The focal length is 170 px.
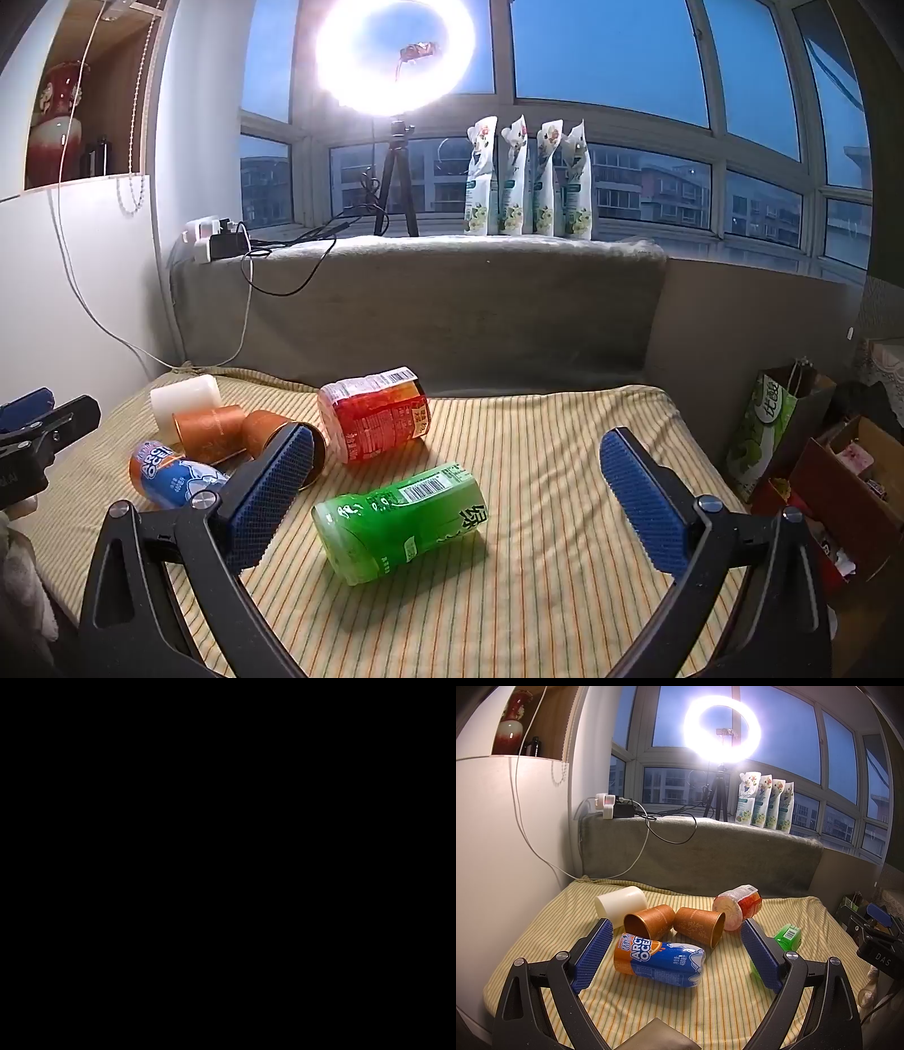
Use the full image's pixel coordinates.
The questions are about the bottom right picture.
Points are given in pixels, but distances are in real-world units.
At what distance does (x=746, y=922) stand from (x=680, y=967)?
13.7cm

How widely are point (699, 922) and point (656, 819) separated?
31.0 centimetres

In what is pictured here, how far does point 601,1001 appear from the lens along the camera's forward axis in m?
0.173

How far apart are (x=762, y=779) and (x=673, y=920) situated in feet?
2.071

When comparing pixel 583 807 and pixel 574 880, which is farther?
pixel 583 807

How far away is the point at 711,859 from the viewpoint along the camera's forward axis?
19.25 inches

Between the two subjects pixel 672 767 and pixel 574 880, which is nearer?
pixel 574 880

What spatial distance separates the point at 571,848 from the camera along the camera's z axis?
1.659ft

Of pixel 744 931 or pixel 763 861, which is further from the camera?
pixel 763 861

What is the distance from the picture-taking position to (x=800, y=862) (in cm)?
47.9

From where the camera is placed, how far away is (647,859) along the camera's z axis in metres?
0.493

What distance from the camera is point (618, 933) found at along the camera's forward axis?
0.315m

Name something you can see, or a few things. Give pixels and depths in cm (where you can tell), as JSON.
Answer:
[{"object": "striped cloth", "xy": [708, 1008], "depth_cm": 18.2}, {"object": "white cup", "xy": [621, 904], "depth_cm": 30.8}, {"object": "white cabinet", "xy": [498, 854]}]

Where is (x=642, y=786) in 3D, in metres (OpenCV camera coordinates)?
(-0.253, -0.619, 1.122)

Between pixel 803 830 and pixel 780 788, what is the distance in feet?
3.055

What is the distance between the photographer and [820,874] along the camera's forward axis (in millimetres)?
492

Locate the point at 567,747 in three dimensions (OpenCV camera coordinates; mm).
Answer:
(-355, -401, 358)

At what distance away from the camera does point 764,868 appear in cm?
49.3
